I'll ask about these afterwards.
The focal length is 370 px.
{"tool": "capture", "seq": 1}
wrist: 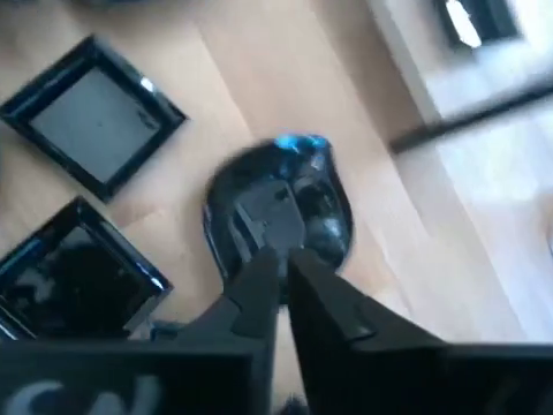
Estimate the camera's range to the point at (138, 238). About 18.9cm
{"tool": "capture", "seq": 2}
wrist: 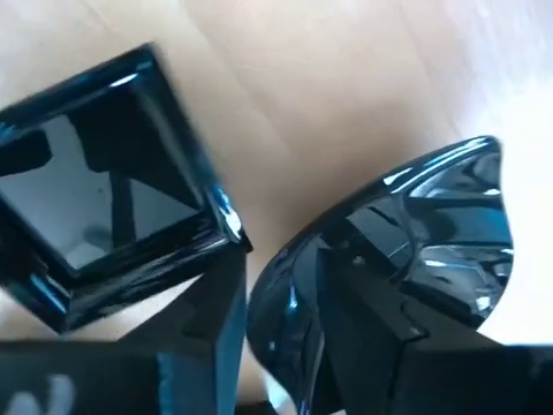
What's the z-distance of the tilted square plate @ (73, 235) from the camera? About 9.2cm
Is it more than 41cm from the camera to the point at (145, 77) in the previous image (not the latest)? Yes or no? No
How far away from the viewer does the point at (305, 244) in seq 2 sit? About 9.8cm
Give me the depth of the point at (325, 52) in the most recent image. About 10.4cm
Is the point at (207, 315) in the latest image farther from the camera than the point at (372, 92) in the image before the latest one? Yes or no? No
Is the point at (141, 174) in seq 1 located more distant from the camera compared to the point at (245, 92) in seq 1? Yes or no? No
